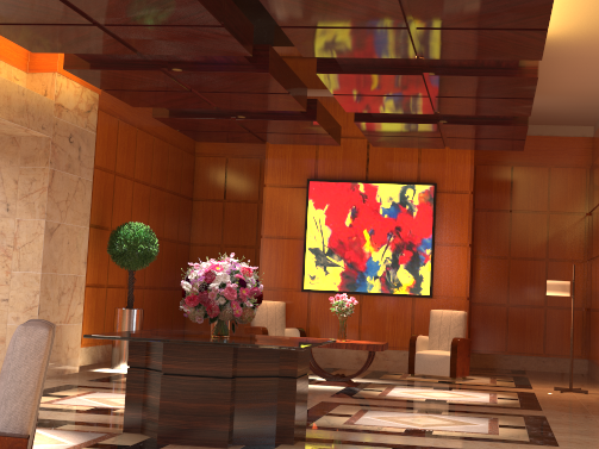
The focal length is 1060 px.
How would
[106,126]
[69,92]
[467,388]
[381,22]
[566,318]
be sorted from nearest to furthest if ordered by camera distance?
[381,22]
[69,92]
[467,388]
[106,126]
[566,318]

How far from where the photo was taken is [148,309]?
55.1ft

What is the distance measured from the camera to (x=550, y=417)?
10.6m

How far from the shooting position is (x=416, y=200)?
15960 mm

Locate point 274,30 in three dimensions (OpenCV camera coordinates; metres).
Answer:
(-0.29, -2.28, 12.33)

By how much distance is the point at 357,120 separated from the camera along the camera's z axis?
521 inches

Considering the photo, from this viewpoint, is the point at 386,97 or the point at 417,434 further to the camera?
the point at 386,97

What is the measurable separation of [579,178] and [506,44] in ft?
31.1

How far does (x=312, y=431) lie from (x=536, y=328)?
9.84 metres

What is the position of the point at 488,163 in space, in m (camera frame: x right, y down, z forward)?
(3.26, -1.05, 18.07)

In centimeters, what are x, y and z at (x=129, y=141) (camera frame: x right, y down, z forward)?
(-250, -123, 1557)

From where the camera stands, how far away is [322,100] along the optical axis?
53.9 ft

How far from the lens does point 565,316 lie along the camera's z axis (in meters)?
17.6

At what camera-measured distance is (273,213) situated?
16.4 metres

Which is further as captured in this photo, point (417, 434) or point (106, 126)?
point (106, 126)

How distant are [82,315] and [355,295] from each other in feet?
14.9

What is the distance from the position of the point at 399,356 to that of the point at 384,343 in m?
2.80

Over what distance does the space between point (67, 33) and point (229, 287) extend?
9.59ft

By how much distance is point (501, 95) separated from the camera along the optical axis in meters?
11.0

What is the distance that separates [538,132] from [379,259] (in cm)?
408

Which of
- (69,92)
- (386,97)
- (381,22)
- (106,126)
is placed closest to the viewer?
(381,22)

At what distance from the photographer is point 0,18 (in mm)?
8883

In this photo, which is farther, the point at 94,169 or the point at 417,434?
the point at 94,169
